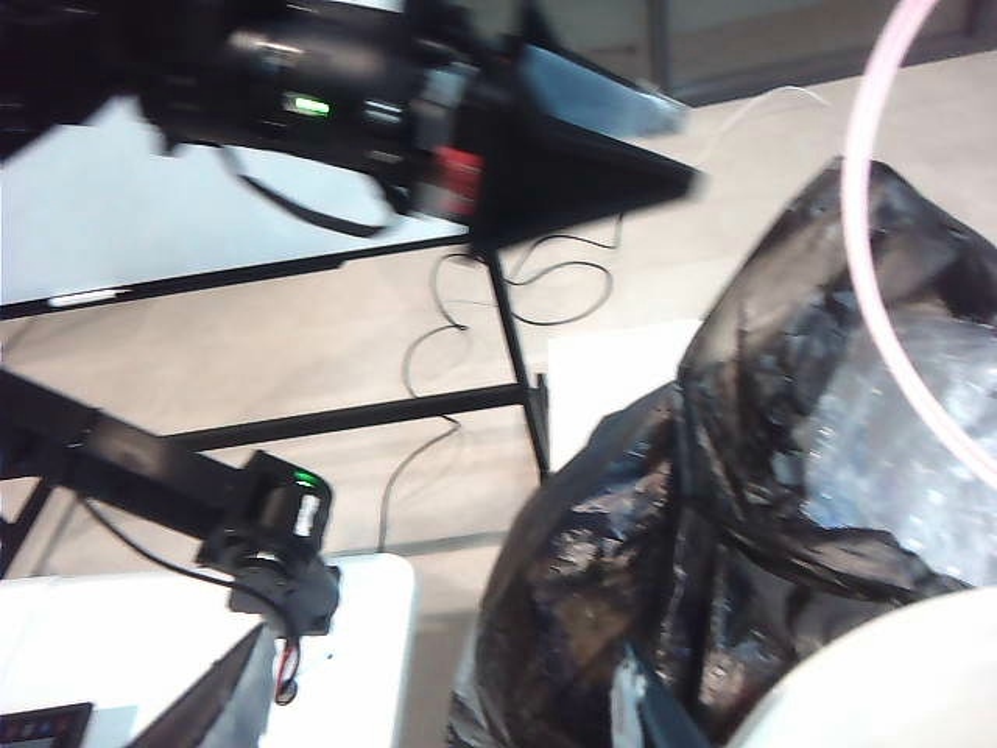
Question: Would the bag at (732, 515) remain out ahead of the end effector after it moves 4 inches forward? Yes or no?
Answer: yes

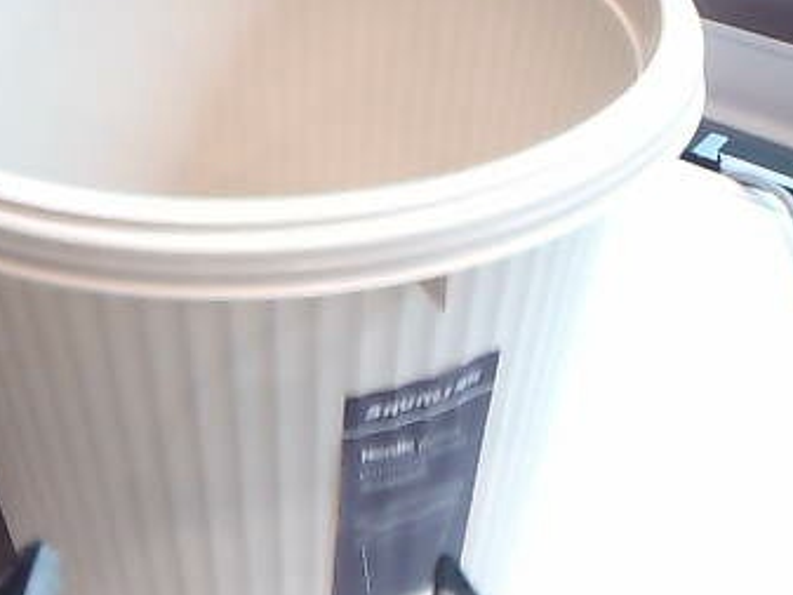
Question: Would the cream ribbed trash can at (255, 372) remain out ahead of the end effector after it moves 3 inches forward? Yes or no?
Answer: yes

